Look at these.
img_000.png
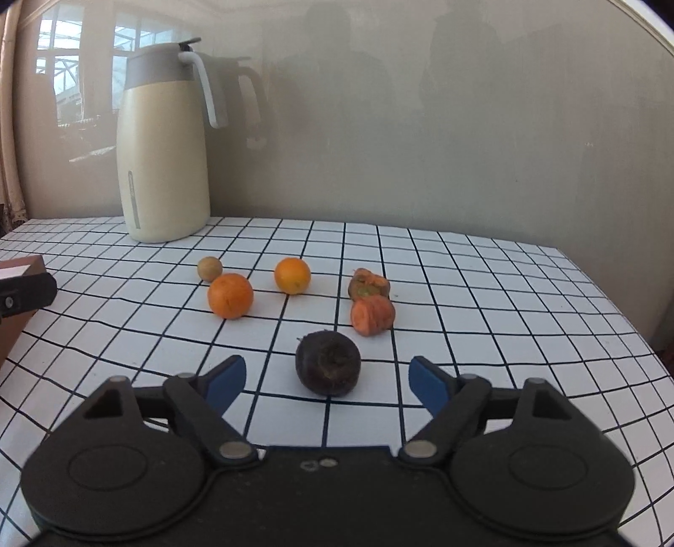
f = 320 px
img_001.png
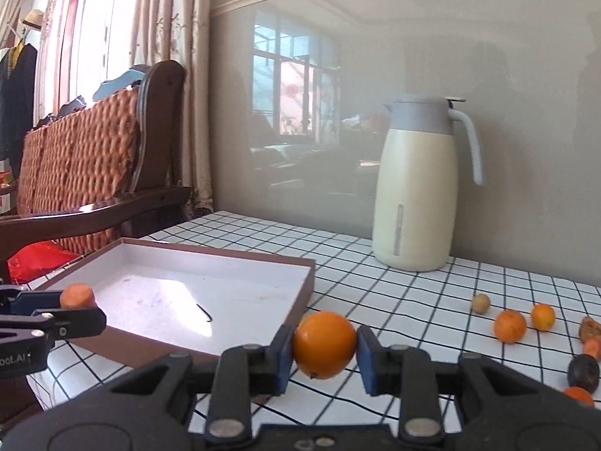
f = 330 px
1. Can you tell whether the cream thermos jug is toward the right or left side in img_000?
left
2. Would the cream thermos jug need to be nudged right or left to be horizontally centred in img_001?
left
